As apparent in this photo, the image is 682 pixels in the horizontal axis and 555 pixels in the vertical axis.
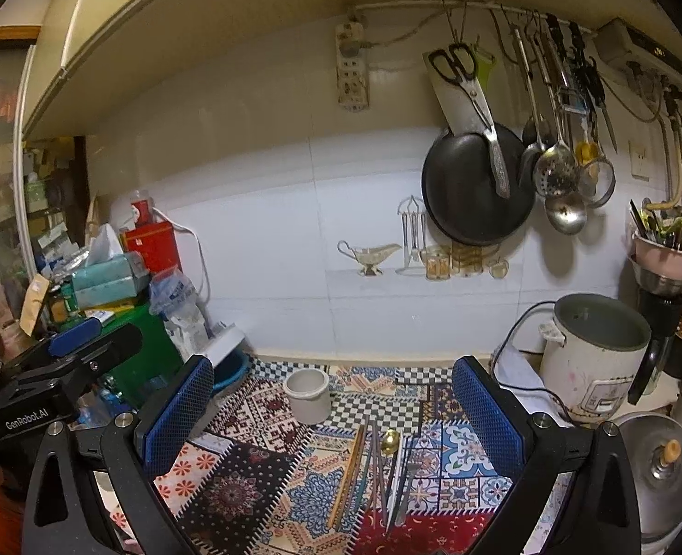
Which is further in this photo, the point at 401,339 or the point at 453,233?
the point at 401,339

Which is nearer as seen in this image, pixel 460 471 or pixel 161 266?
pixel 460 471

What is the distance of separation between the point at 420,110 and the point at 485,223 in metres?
0.25

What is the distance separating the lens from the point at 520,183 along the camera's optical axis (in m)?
0.42

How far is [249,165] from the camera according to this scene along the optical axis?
583 millimetres

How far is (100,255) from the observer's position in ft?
1.70

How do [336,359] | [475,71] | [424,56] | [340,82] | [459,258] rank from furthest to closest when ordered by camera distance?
[336,359], [459,258], [340,82], [424,56], [475,71]

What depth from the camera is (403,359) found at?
655mm

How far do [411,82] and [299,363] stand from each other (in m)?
0.70

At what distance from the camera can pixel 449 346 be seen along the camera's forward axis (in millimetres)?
628

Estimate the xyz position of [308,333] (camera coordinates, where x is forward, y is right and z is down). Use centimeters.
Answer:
(69.4, -7.9, 13.8)

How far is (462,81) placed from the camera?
0.36m

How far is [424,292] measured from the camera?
0.60m

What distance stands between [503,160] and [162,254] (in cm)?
80.1

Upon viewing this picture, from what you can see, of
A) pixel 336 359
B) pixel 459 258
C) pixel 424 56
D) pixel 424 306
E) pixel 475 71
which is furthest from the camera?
pixel 336 359

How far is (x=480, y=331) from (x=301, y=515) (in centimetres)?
53.0

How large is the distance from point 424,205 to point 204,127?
0.55 m

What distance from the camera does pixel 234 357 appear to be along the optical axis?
2.312ft

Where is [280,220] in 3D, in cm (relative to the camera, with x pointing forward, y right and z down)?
(61.3, -13.4, -12.7)

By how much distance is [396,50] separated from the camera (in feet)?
1.42

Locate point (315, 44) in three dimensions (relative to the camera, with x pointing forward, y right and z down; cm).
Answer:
(45.6, -4.9, -49.7)

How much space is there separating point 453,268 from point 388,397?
0.31 meters

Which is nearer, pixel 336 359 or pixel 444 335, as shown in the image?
pixel 444 335
